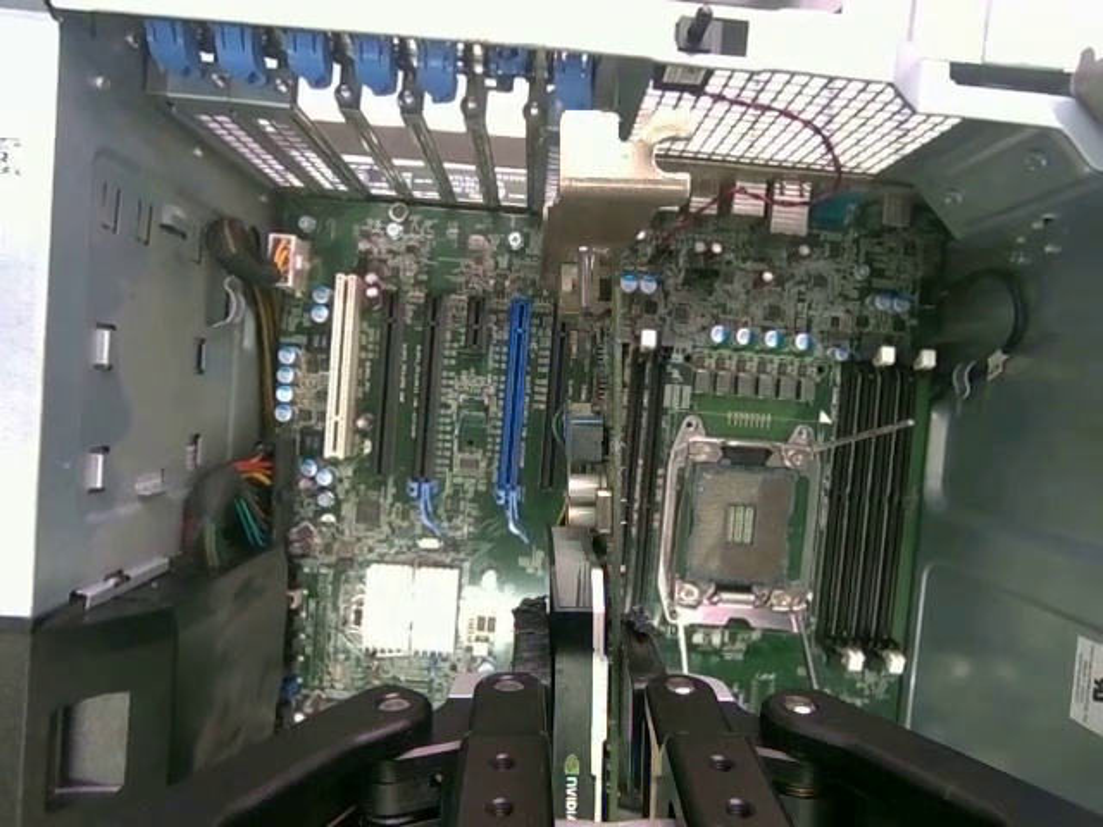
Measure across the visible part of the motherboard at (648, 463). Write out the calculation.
Physical size ~ 30.6 cm
Opposite edges: (299, 456), (921, 470)
Apparent size = sqrt((921 - 299)**2 + (470 - 456)**2) = 622 px
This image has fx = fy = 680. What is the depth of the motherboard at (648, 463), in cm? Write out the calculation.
Distance from the camera = focal length * physical size / apparent size = 680 * 30.6 / 622 = 33.5 cm
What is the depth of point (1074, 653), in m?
0.24
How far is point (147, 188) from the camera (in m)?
0.22
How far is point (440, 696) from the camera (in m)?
0.33
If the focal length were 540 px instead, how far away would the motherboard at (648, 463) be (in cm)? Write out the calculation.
Distance from the camera = focal length * physical size / apparent size = 540 * 30.6 / 622 = 26.6 cm
